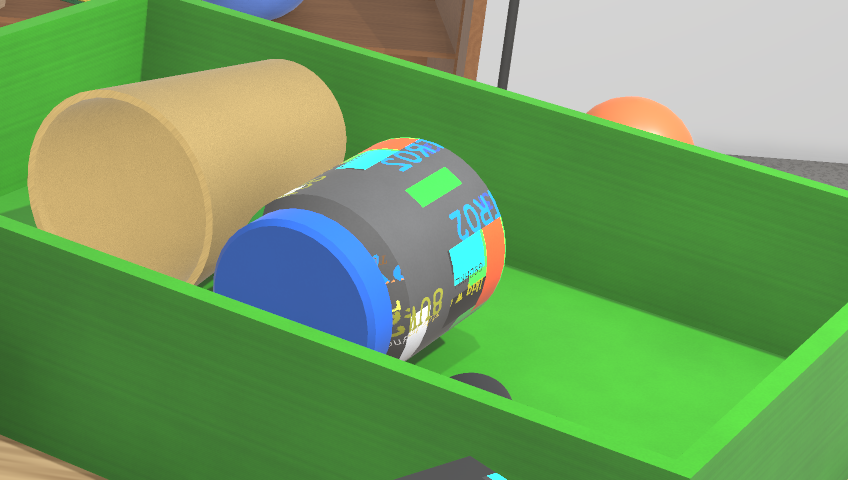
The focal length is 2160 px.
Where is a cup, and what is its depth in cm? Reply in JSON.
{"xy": [149, 179], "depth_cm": 87.8}
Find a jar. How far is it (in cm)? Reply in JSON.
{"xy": [373, 249], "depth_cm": 74.7}
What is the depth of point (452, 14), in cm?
267.2
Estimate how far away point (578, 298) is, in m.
0.887
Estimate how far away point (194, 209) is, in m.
0.887
